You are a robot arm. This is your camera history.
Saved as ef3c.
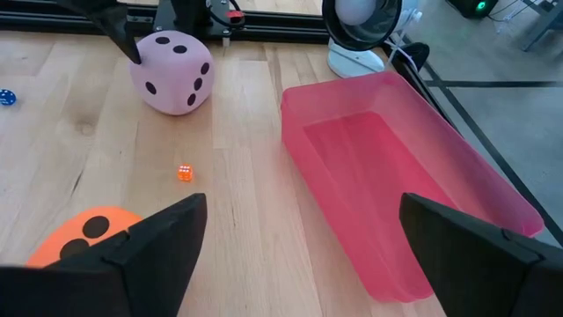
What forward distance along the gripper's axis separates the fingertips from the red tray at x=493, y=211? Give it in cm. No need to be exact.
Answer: Close to 19cm.
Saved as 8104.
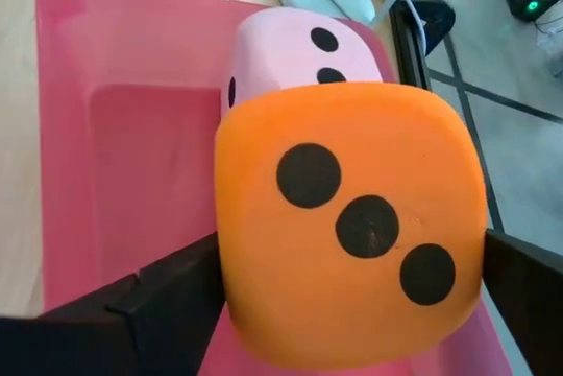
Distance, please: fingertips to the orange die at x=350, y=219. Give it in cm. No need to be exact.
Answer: It measures 3cm.
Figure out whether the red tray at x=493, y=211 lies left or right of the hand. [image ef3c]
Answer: Looks like right.
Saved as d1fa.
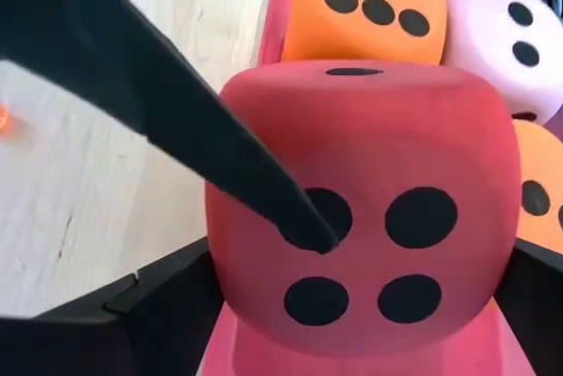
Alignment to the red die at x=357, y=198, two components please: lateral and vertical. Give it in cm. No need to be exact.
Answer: 0cm to the left and 3cm up, roughly.
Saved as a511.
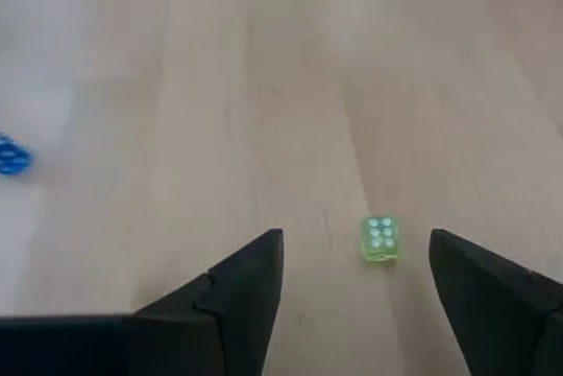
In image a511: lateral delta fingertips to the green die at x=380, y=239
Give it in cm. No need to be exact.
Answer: Estimate: 1cm to the right.
